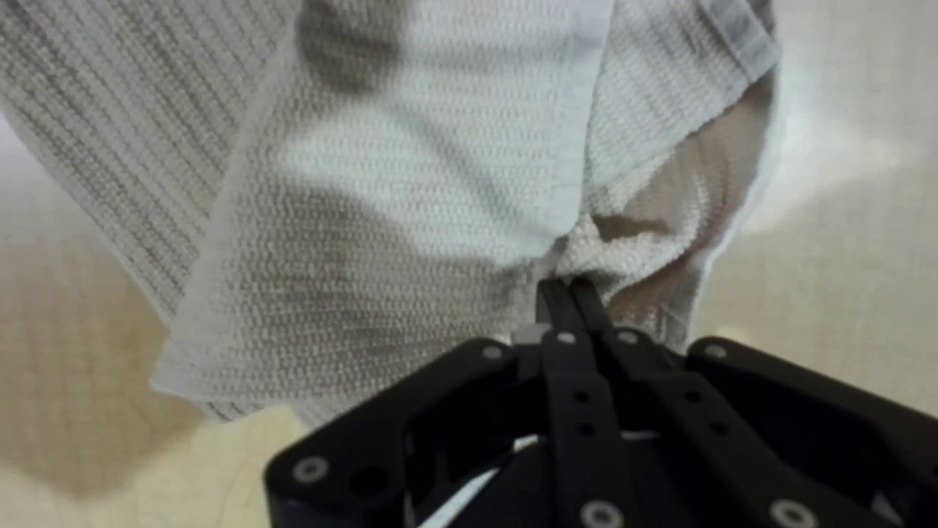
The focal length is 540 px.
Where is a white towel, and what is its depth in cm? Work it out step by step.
Location: (396, 221)
Opposite edges: (88, 214), (742, 214)
Apparent size = 742 - 88 = 654 px
Physical size ≈ 21.0 cm
Distance from the camera = focal length × physical size / apparent size = 540 × 21.0 / 654 = 17.3 cm
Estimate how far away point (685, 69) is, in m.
0.17
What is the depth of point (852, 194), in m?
0.20
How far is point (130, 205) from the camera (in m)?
0.17
